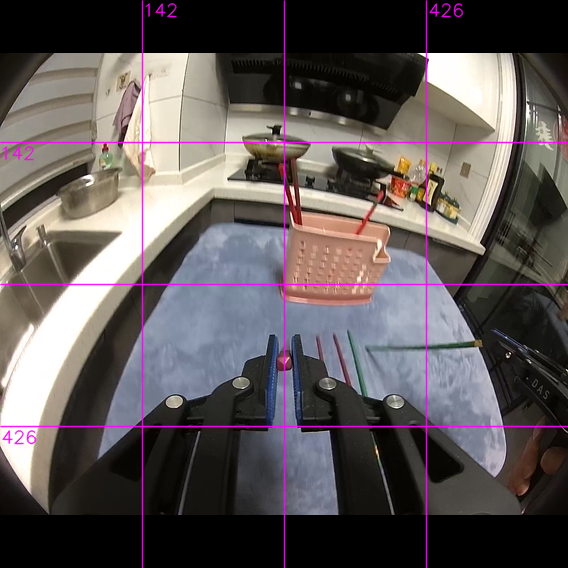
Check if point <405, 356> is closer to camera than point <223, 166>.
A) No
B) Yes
B
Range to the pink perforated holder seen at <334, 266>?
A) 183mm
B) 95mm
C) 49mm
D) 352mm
D
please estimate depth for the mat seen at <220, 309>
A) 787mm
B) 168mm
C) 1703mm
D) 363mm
D
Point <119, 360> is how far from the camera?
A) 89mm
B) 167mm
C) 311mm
C
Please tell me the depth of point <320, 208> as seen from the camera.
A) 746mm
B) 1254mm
A
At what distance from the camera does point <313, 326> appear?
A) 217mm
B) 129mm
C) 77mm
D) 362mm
D
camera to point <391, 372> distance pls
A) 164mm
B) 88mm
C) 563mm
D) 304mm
D
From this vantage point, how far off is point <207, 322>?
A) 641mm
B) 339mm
B
